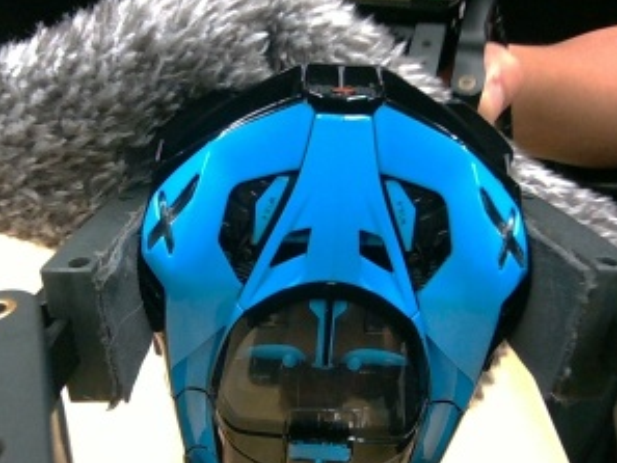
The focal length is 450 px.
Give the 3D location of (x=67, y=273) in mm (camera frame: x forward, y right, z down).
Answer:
(69, -38, 7)

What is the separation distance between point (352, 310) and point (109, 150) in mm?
64

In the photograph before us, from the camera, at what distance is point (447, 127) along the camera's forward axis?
76 millimetres

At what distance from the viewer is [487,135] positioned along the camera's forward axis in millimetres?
84

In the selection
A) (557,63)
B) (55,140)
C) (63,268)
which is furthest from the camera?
(557,63)

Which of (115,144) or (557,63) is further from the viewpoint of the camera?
(557,63)

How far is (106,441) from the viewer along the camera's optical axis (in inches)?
8.84

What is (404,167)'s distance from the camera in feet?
0.239

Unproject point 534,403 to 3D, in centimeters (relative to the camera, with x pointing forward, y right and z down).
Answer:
(24.5, 12.1, 9.2)

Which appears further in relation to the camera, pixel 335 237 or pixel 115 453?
pixel 115 453

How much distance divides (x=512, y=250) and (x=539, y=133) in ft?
0.913

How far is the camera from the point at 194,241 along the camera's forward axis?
0.076 m

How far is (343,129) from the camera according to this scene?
0.233ft

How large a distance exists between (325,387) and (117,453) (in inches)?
7.40

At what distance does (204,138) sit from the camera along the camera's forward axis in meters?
0.076

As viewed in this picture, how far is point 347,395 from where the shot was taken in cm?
8.3
